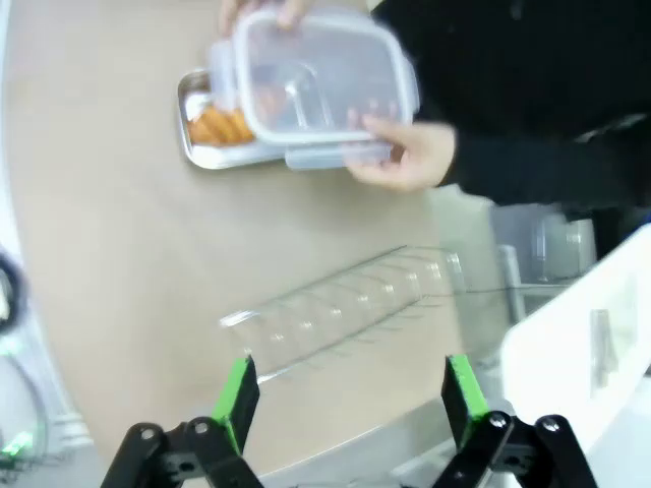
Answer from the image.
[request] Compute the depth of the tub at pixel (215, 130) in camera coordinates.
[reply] 425 millimeters.
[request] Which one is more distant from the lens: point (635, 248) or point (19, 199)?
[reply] Point (635, 248).
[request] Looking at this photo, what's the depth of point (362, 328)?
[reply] 526 millimeters.
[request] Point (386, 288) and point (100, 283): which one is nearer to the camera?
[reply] Point (100, 283).
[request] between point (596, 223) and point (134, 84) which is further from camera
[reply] Point (596, 223).
